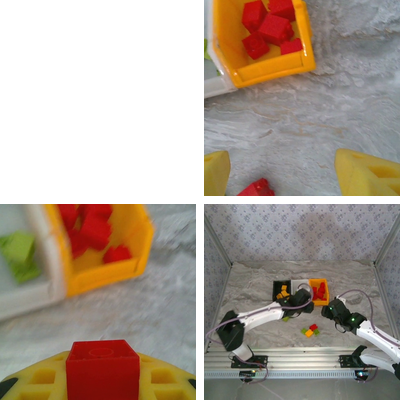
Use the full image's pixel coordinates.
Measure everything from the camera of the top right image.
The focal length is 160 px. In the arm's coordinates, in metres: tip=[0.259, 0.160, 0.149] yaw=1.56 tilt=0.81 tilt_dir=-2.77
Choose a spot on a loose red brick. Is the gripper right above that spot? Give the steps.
Loose red brick: at (255, 189)
Spot straight below the gripper: (319, 149)
Offset right in the picture: about -0.077 m
Offset up in the picture: about -0.045 m
Picture right, in the arm's axes = (cos(yaw), sin(yaw)) = (cos(1.56), sin(1.56)) = (0.011, 1.000)
Picture up, in the arm's axes = (-sin(yaw), cos(yaw)) = (-1.000, 0.011)
Move = offset right * picture right + offset up * picture up = -0.077 * (0.011, 1.000) + (-0.045) * (-1.000, 0.011) = (0.044, -0.077) m
New position = tip + move = (0.259, 0.160) + (0.044, -0.077) = (0.303, 0.083) m
Length of the move = sqrt(0.044^2 + (-0.077)^2) = 0.089 m
Lined up (within 0.02 m)? 0.089 >= 0.02, so no
